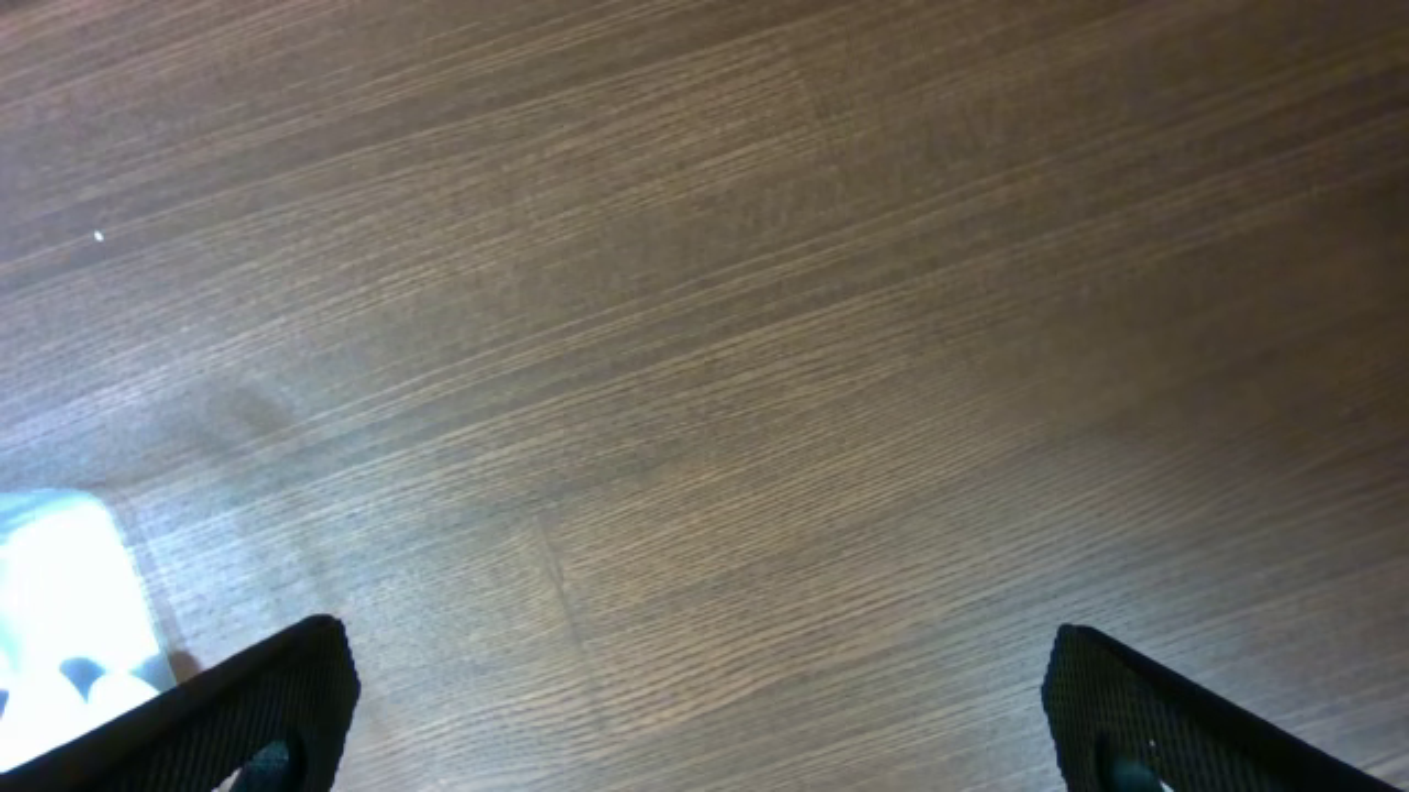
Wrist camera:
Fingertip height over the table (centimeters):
20.2
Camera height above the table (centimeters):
29.8
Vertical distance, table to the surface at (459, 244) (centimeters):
0.0
